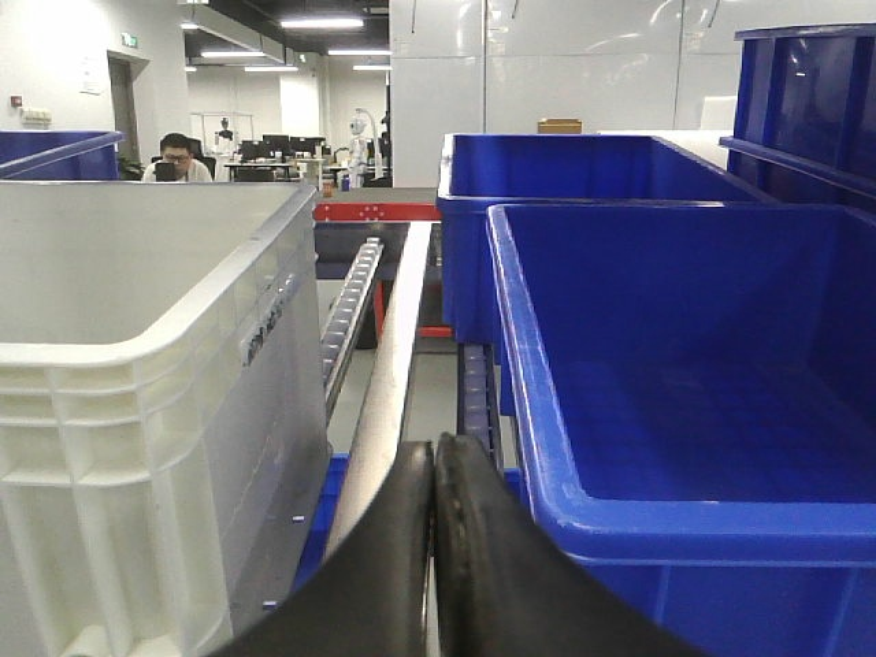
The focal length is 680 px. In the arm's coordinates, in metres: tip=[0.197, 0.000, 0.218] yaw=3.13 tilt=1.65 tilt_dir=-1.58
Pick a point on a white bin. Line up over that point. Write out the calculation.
White bin: at (166, 448)
Where the gripper would land: (440, 477)
Offset right in the picture ≈ -0.105 m
Offset up in the picture ≈ 0.138 m
Picture right, in the arm's axes = (cos(yaw), sin(yaw)) = (cos(3.13), sin(3.13)) = (-1.000, 0.012)
Picture up, in the arm's axes = (-sin(yaw), cos(yaw)) = (-0.012, -1.000)
Move = offset right · picture right + offset up · picture up = -0.105 · (-1.000, 0.012) + 0.138 · (-0.012, -1.000) = (0.103, -0.139) m
Target = tip + move = (0.197, 0.000) + (0.103, -0.139) = (0.300, -0.139) m
Length of the move = √(0.103² + (-0.139)²) = 0.173 m
Lined up to begin with (within 0.02 m)? 0.173 ≥ 0.02, so no
